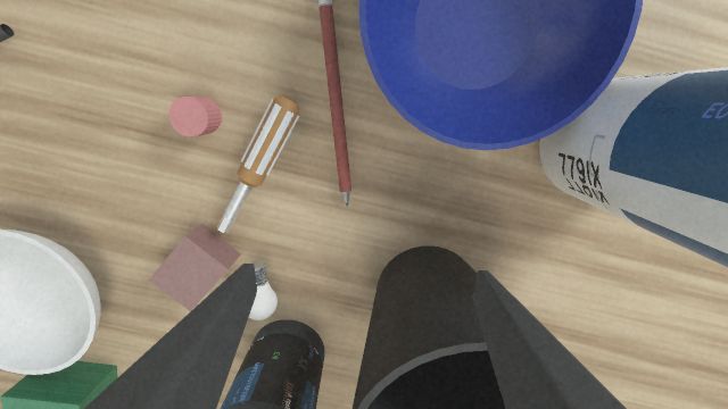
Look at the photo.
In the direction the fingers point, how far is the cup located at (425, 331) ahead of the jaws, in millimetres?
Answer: Looks like 9 millimetres.
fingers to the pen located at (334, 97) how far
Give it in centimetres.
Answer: approx 12.1 centimetres
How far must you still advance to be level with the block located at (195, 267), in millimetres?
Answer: Around 83 millimetres forward.
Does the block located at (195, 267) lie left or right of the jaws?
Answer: It's left for the block located at (195, 267).
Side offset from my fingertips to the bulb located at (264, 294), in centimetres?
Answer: 6.2 centimetres left or so.
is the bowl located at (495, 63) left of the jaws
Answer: No
